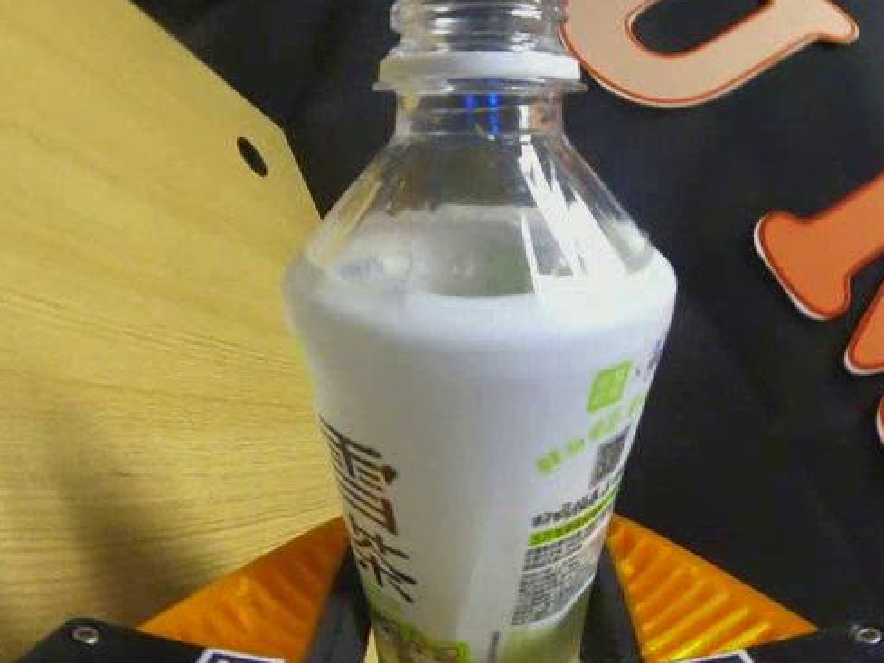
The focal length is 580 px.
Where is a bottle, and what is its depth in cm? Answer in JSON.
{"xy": [481, 289], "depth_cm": 7.4}
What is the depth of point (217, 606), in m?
0.089
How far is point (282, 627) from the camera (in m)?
0.085
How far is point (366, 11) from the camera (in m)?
0.636
